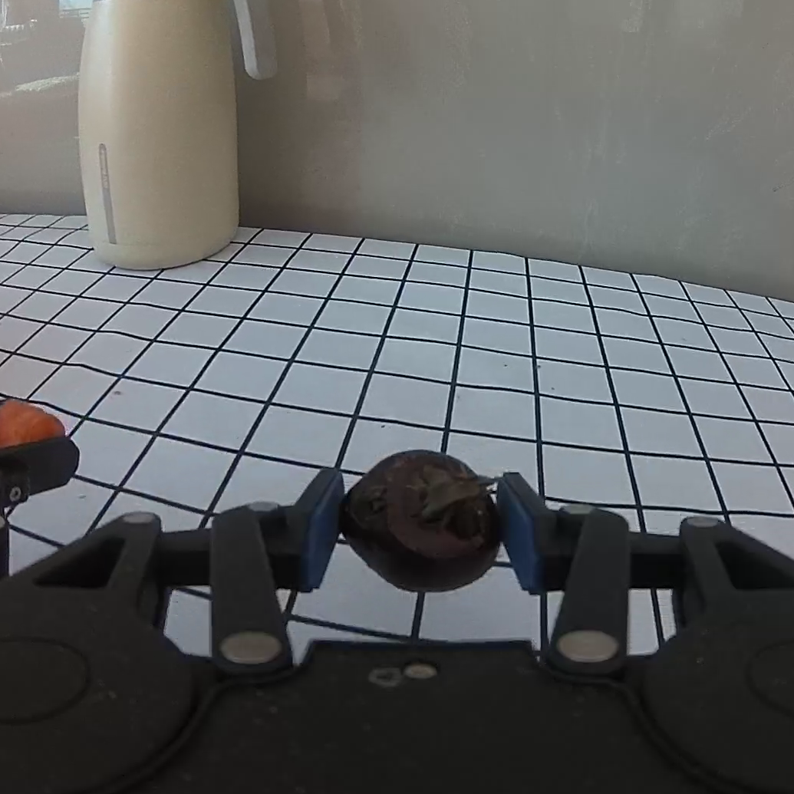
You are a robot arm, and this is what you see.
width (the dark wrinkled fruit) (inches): 1.4
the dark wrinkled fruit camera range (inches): 5.0
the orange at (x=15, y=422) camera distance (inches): 6.4
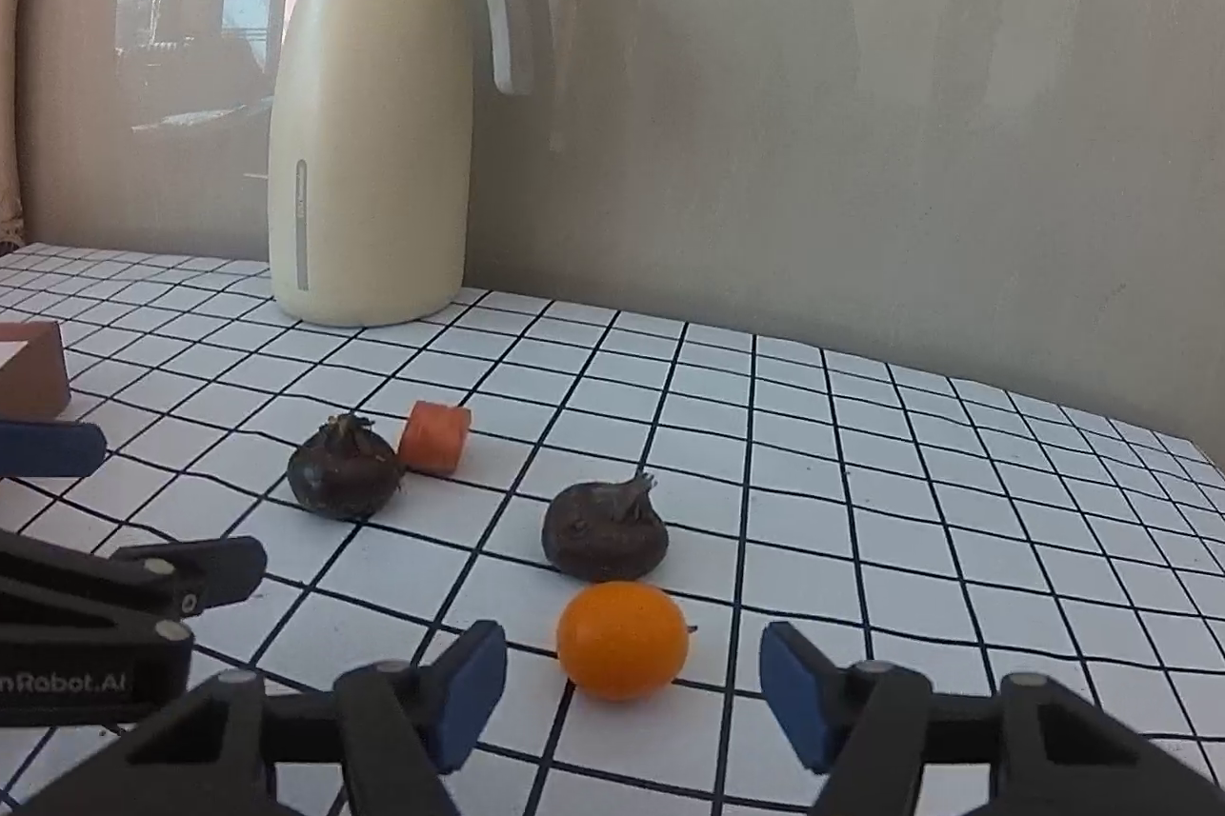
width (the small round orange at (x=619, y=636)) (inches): 1.4
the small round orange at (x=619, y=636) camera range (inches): 7.5
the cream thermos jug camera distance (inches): 13.1
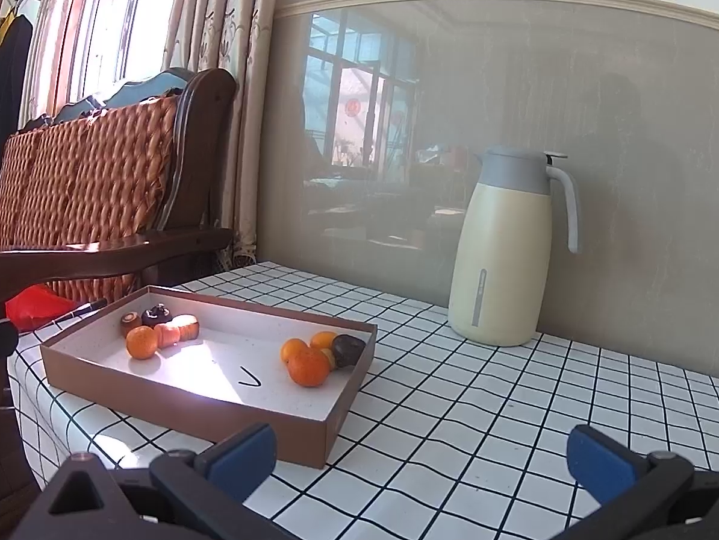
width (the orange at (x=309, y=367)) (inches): 1.7
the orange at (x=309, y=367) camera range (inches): 17.4
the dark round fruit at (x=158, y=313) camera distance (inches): 19.8
